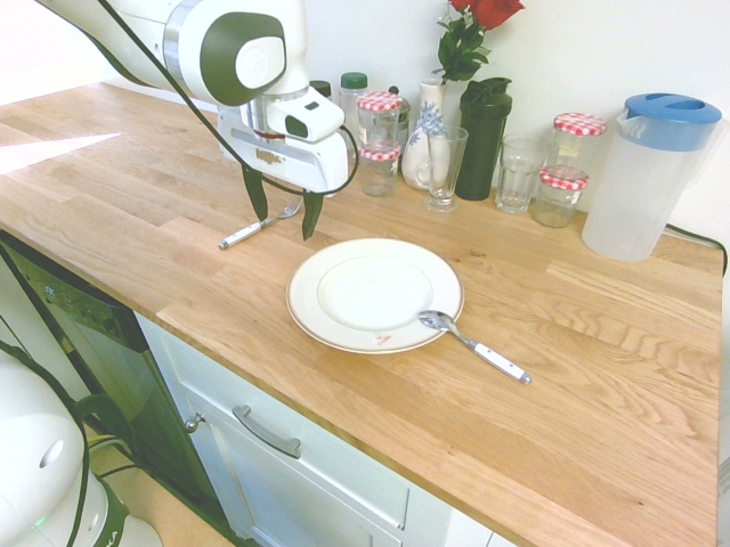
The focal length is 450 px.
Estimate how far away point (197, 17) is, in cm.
40.6
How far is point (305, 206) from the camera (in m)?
0.629
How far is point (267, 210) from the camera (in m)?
0.703
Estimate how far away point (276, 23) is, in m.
0.445
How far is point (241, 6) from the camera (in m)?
0.421
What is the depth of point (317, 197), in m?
0.624
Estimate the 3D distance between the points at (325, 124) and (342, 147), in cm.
4.3
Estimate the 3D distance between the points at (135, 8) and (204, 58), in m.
0.097
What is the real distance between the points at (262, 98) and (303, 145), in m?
0.069
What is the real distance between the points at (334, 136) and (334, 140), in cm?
0.7
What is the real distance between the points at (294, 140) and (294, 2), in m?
0.144
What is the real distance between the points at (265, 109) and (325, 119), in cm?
7.1
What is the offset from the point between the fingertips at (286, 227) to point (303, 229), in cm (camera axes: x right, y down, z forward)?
3.1, 0.7, -3.6
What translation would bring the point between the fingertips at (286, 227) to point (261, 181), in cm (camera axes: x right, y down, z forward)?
-3.2, -6.4, -2.9
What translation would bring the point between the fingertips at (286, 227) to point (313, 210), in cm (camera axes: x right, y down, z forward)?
4.7, -1.8, -6.1
